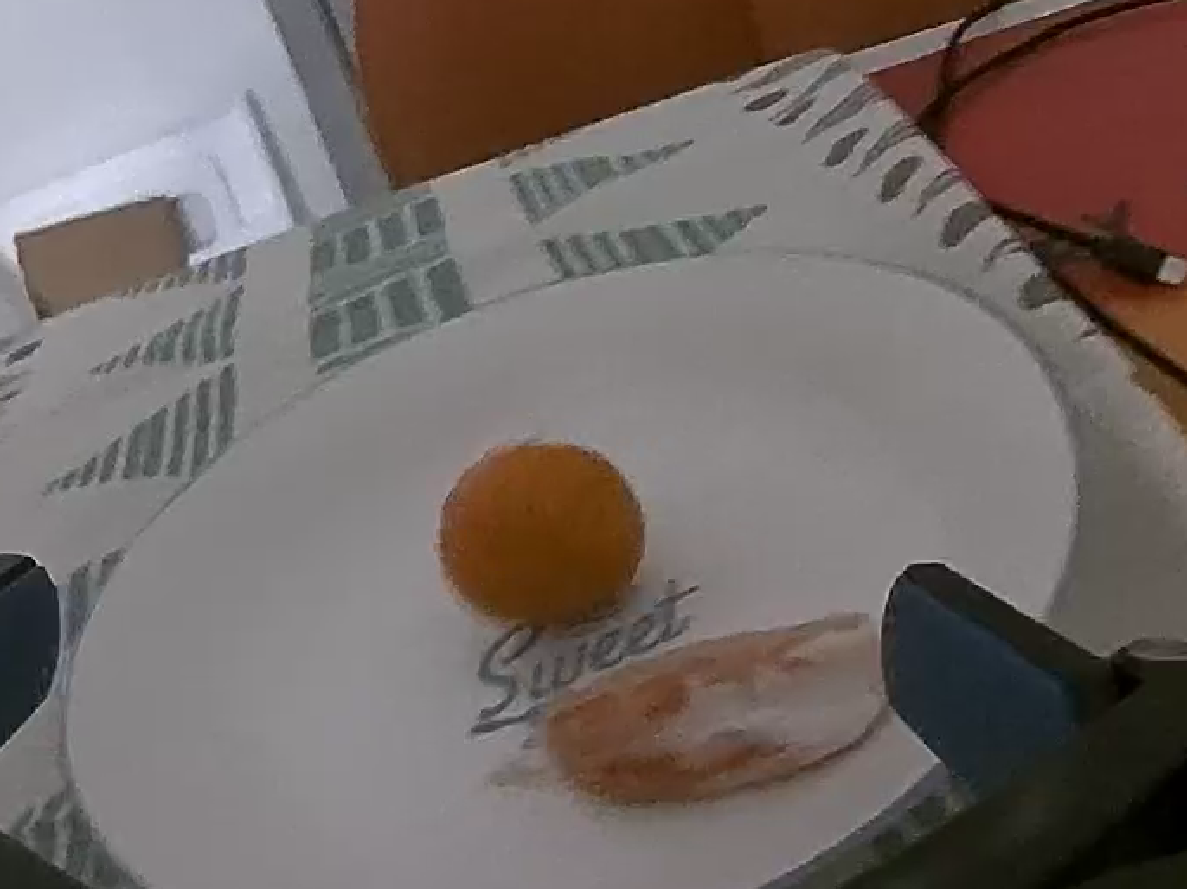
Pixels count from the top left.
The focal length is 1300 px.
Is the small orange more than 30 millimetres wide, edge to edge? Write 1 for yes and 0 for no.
1
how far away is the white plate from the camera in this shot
268 millimetres
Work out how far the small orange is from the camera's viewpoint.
261 millimetres
